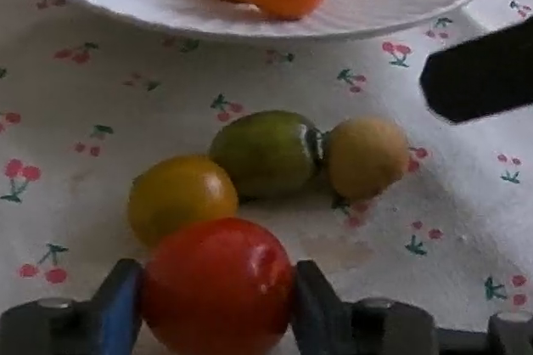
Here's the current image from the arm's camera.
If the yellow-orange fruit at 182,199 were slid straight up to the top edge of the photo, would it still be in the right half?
no

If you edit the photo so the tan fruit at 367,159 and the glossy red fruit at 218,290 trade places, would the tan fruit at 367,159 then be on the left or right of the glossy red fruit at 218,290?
left

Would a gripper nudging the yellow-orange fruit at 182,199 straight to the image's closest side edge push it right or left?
left

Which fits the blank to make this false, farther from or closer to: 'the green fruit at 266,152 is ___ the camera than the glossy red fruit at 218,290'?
closer to

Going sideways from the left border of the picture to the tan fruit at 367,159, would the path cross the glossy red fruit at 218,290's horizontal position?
yes

